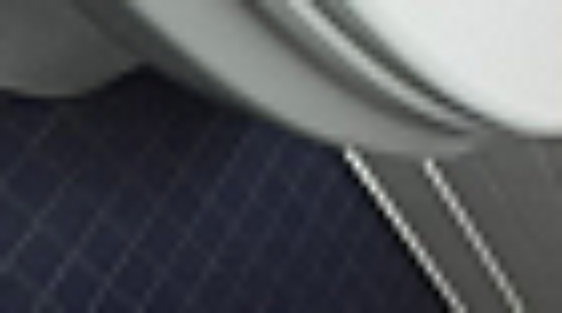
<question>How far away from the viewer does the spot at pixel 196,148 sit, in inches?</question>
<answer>about 32.0 inches</answer>
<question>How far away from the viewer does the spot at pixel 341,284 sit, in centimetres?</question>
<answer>about 99.2 centimetres</answer>
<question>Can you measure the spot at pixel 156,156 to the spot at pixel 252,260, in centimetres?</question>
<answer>about 19.0 centimetres</answer>
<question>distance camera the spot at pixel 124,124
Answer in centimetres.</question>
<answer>about 73.9 centimetres</answer>
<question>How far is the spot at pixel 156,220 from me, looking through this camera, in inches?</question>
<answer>about 30.1 inches</answer>
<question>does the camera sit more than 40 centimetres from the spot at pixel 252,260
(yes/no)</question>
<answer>yes</answer>
